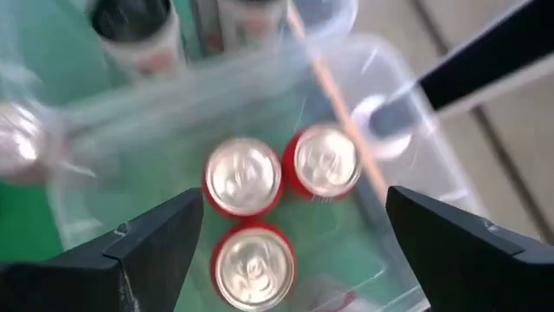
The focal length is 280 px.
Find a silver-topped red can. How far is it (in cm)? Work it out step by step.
Position in the image: (322, 168)
Opposite edges: (308, 126), (333, 199)
Span in the image = √((333 − 308)² + (199 − 126)²) = 77 px
Physical span ≈ 6.1 cm
Distance from the camera = focal length × physical span / span in the image = 280 × 6.1 / 77 = 22.2 cm
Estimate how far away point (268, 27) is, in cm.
21.7
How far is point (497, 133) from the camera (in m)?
1.373
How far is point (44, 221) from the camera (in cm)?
29.8
